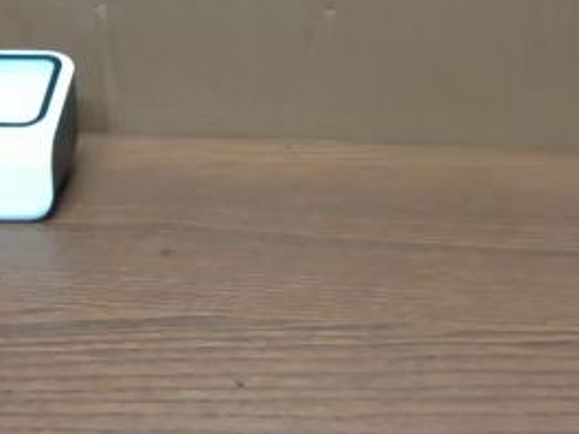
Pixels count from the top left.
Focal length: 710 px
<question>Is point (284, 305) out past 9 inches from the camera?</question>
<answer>Yes</answer>
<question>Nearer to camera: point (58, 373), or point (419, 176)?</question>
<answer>Point (58, 373)</answer>
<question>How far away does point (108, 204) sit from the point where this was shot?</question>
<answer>Approximately 20.6 inches</answer>
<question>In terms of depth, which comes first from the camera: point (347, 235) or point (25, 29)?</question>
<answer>Point (347, 235)</answer>
